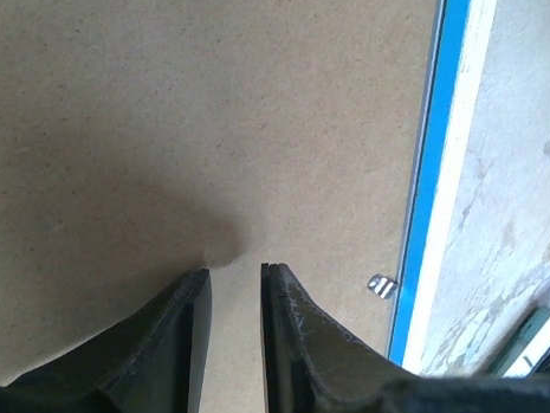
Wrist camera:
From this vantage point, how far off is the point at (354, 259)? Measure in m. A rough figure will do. 0.20 m.
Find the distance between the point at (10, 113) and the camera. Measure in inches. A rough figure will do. 4 in.
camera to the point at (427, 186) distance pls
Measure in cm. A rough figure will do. 20 cm.
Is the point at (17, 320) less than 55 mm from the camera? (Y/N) N.
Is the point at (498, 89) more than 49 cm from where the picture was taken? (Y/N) N.
